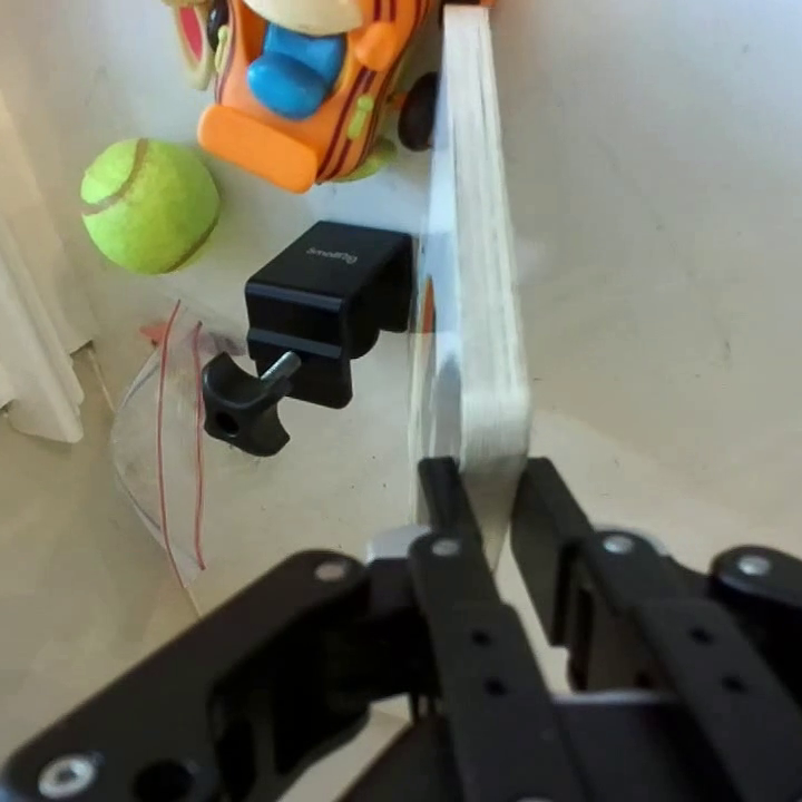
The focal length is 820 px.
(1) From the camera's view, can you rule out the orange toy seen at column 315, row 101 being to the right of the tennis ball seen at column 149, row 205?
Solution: no
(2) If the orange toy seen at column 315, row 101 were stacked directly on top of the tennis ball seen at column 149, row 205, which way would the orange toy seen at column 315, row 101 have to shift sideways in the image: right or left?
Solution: left
